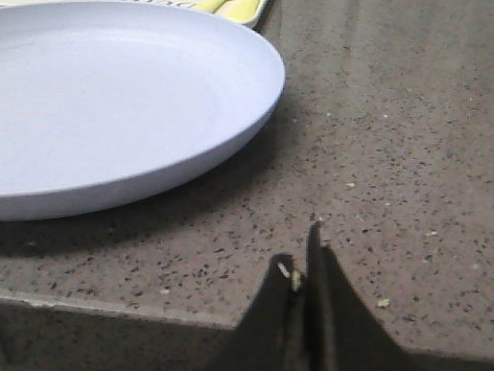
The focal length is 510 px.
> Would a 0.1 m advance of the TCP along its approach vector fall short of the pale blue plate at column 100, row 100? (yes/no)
Yes.
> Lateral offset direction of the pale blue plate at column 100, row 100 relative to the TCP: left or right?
Left.
